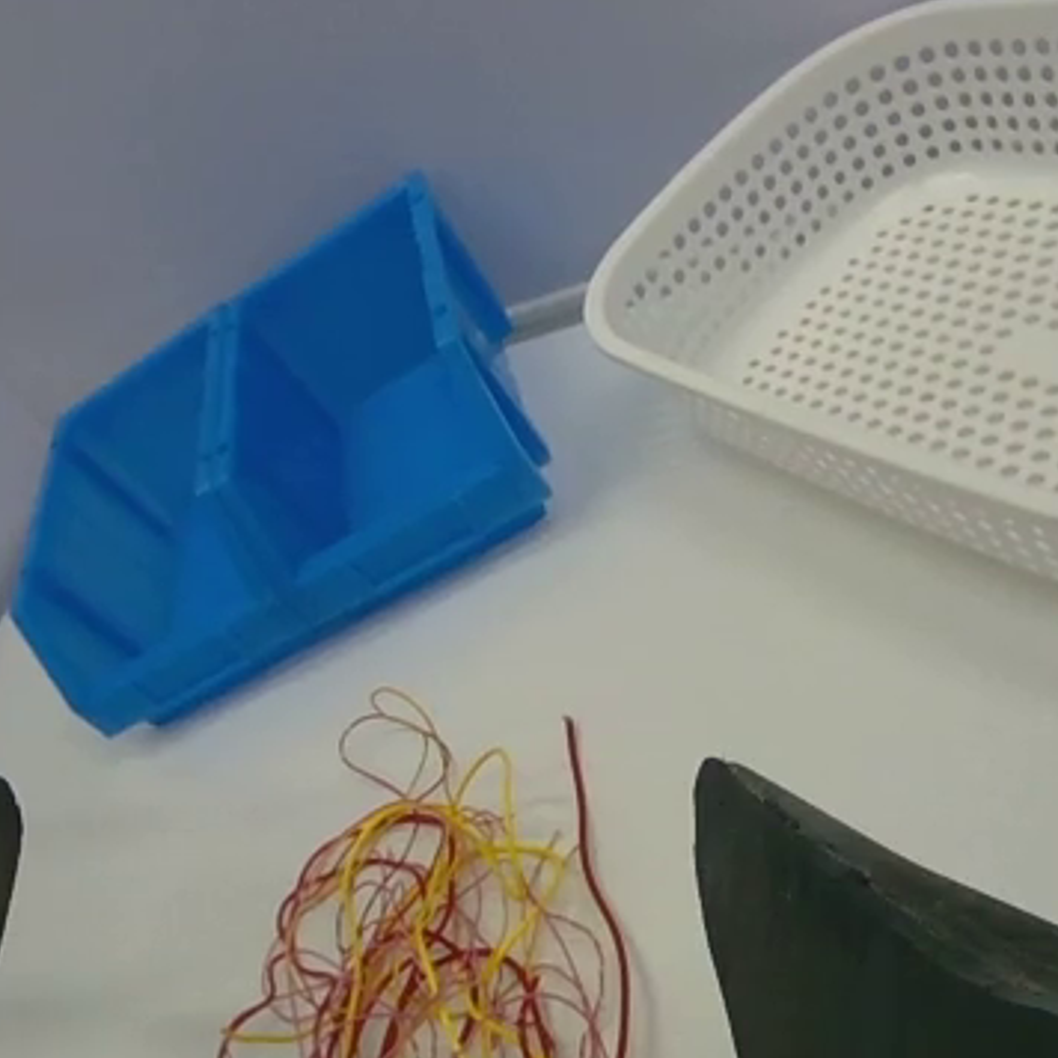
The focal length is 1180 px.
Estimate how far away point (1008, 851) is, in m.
0.387
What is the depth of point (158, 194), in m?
0.786
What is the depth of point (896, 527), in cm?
49.1
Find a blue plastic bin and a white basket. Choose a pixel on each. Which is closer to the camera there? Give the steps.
Blue plastic bin: at (322, 447), depth ~ 76.5 cm
White basket: at (997, 274), depth ~ 53.8 cm
Comparison: 53.8 < 76.5
Answer: white basket
